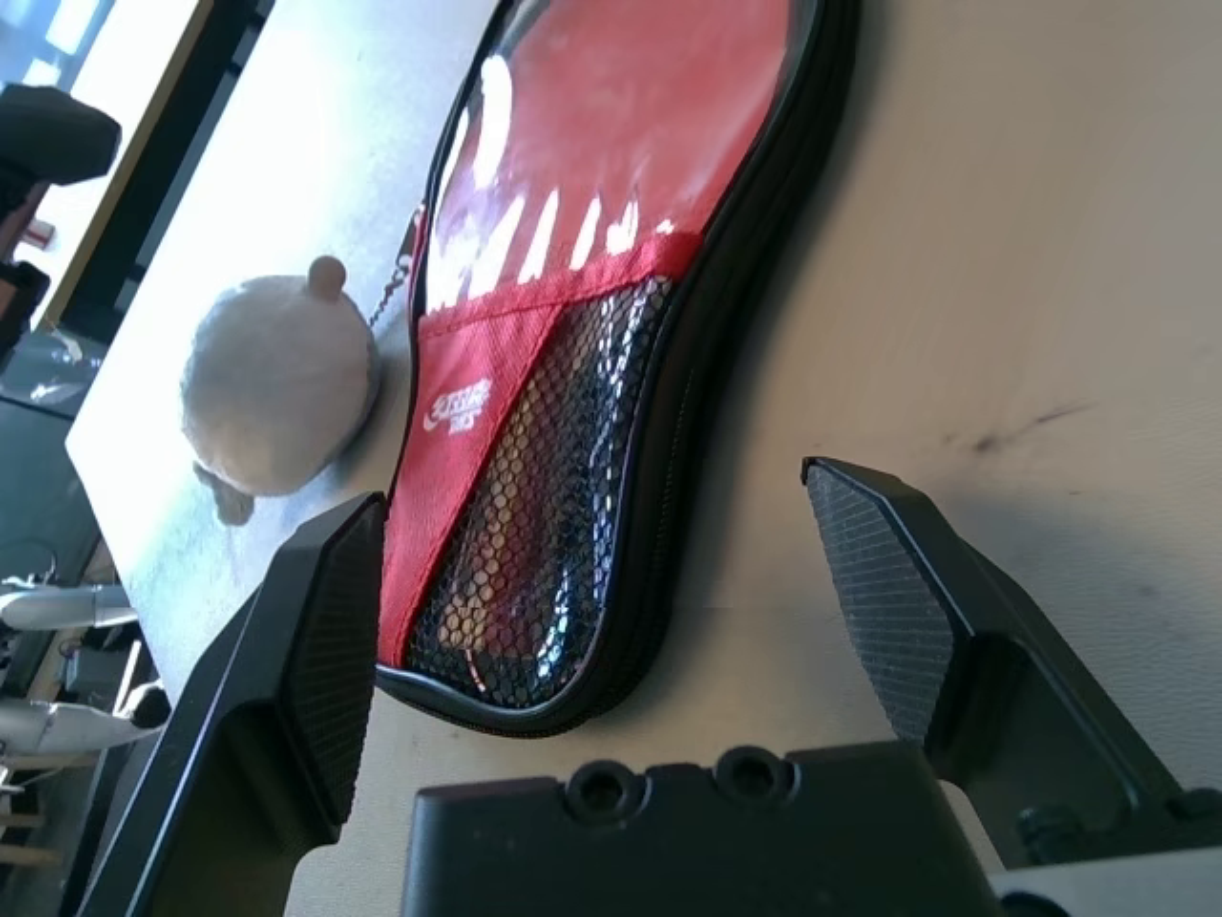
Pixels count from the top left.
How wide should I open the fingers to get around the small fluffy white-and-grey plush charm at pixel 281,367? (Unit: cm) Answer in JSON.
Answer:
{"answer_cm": 7.8}
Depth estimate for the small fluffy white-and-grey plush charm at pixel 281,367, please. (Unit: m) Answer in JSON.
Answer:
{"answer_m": 0.281}
